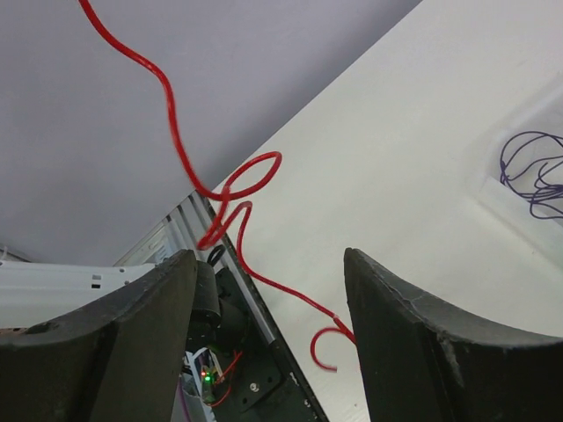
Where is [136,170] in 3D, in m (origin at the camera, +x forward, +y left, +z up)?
(0.660, 0.254, 0.072)

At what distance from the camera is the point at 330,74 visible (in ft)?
2.365

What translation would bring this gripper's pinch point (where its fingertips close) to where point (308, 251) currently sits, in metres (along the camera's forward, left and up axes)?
(0.373, -0.042, -0.038)

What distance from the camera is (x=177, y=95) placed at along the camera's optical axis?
0.617 meters

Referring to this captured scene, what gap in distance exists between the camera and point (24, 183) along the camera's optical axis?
23.14 inches

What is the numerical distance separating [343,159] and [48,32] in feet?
1.445

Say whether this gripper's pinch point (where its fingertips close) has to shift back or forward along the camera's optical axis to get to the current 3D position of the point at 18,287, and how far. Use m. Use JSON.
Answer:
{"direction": "forward", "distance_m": 0.184}

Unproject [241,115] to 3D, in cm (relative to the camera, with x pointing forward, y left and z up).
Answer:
(69.0, 7.3, 17.3)

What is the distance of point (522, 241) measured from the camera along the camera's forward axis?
389 mm

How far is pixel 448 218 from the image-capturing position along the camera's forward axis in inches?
17.41

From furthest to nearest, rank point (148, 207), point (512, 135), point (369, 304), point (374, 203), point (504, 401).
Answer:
point (148, 207) > point (374, 203) > point (512, 135) > point (369, 304) > point (504, 401)

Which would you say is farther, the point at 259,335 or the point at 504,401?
the point at 259,335

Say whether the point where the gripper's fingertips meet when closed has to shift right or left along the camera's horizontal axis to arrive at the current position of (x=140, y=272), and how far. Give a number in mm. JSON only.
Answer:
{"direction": "left", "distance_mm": 145}

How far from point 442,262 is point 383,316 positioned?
358mm

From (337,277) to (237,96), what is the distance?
37.0 centimetres

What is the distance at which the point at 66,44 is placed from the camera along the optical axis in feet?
1.679

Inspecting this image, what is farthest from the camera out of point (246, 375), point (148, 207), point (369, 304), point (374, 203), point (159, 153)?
point (148, 207)

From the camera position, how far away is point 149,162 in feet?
2.172

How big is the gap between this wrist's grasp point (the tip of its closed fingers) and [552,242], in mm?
313

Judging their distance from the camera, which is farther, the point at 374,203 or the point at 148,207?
the point at 148,207

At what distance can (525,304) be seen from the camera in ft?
1.179

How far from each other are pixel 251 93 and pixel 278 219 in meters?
0.244

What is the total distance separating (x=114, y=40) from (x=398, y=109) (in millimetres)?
421

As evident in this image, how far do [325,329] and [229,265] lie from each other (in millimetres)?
197

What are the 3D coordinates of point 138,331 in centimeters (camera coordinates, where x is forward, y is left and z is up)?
(8.4, 3.2, -2.7)

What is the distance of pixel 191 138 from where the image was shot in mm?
673
